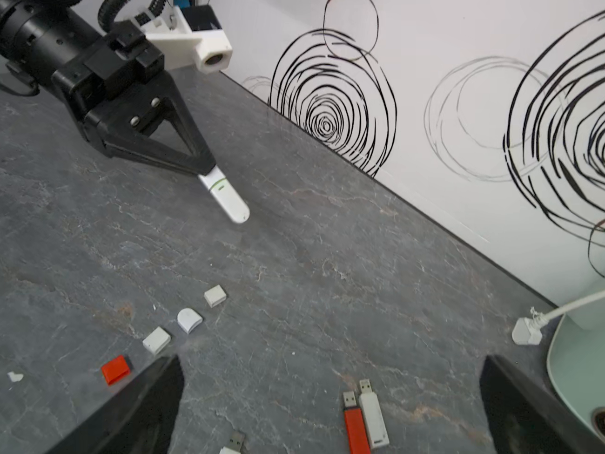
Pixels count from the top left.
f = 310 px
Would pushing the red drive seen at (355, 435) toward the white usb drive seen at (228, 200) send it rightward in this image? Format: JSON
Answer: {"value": "no"}
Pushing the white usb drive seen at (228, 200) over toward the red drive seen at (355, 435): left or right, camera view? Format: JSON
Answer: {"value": "right"}
